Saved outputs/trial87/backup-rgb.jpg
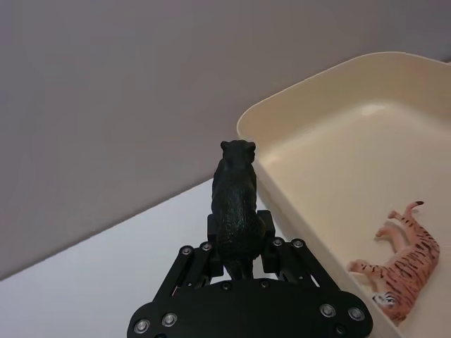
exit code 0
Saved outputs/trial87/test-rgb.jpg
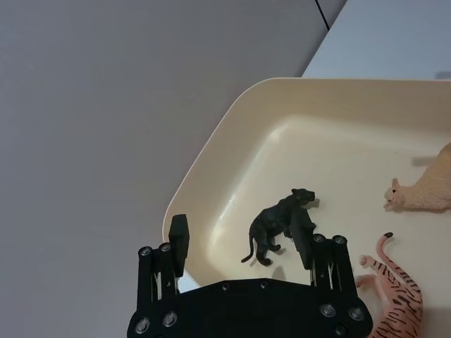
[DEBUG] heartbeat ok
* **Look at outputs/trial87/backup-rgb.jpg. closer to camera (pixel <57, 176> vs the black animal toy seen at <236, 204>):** black animal toy seen at <236, 204>
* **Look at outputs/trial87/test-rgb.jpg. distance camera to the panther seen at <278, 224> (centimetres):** 30.9
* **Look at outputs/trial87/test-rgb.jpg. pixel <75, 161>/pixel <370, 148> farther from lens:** pixel <370, 148>
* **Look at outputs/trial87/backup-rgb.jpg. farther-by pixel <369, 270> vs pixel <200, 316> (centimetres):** 12.1
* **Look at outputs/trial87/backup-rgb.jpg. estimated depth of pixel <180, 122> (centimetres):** 33.5
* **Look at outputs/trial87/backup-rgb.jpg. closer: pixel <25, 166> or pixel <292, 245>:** pixel <292, 245>
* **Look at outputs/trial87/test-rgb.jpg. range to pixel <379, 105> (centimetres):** 28.1
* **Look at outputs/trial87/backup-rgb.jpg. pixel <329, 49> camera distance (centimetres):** 35.9
